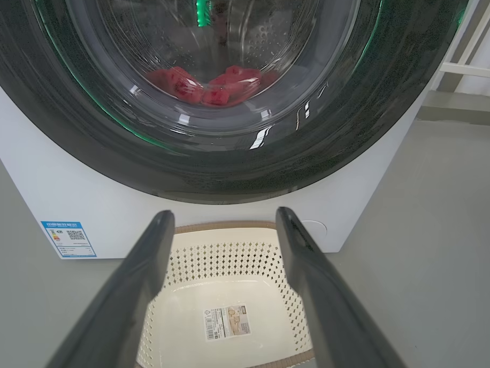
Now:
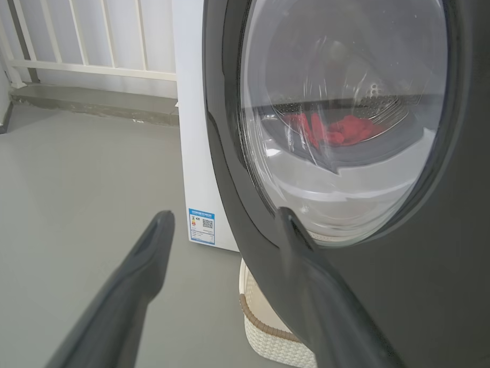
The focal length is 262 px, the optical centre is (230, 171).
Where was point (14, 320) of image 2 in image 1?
out of view
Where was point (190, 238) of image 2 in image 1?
[61, 256]
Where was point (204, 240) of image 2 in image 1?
[81, 255]
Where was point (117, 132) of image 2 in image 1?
out of view
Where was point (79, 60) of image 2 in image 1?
out of view
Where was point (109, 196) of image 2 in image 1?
out of view
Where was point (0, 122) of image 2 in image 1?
out of view
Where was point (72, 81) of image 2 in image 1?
out of view
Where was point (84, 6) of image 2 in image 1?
out of view
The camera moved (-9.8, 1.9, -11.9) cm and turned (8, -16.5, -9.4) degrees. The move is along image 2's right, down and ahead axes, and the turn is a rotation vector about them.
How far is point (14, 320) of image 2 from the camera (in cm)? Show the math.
Same point in image 1: out of view, so can't triangulate
Estimated depth ~ 48.8 cm
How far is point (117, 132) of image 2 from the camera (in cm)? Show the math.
Same point in image 1: out of view, so can't triangulate
Estimated depth ~ 118.9 cm
